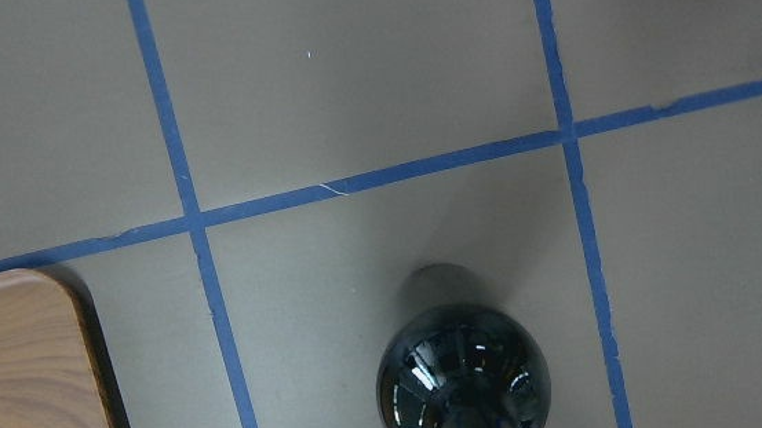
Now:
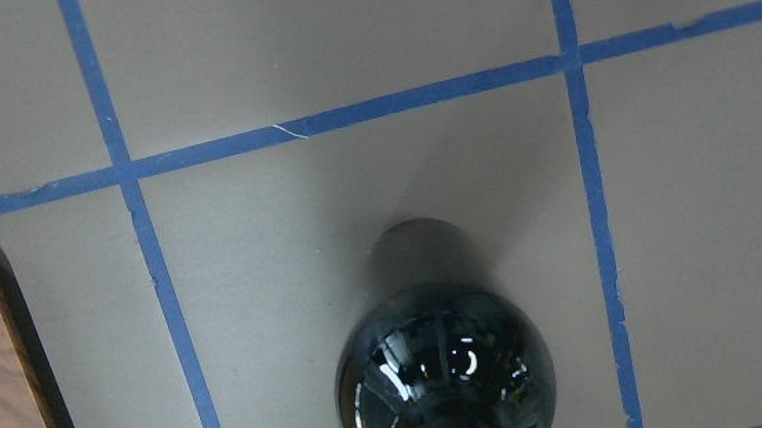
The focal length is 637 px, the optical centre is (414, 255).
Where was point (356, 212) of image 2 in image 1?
[386, 258]
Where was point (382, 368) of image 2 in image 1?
[413, 370]
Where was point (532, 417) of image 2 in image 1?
[530, 413]
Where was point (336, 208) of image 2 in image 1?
[370, 254]
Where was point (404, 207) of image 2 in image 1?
[427, 253]
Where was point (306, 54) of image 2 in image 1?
[349, 127]
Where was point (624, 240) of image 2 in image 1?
[615, 285]
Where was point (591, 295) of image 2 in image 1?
[588, 332]
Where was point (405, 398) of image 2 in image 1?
[430, 388]
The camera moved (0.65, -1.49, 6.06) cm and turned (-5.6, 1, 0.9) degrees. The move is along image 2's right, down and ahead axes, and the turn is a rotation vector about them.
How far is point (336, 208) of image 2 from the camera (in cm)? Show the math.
Match in image 1: (370, 254)
Lens distortion: small
With the camera's turn undone = (370, 254) rotated by (5.6, -1, -0.9) degrees = (358, 192)
Shift in x = 358 - 336 = 22 px
Pixels from centre = 358 - 414 = -56 px
Depth = (focal length * move right - pixels from centre * move ahead) / shift = (637 * 0.65 - (-56) * 6.06) / 22 = (414.05 - (-339.36)) / 22 = 753.41 / 22 = 34.2 cm
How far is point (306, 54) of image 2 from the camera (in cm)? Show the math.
Match in image 1: (349, 127)
Lens distortion: small
With the camera's turn undone = (349, 127) rotated by (5.6, -1, -0.9) degrees = (333, 62)
Shift in x = 333 - 306 = 27 px
Pixels from centre = 333 - 414 = -81 px
Depth = (focal length * move right - pixels from centre * move ahead) / shift = (637 * 0.65 - (-81) * 6.06) / 27 = (414.05 - (-490.86)) / 27 = 904.91 / 27 = 33.5 cm
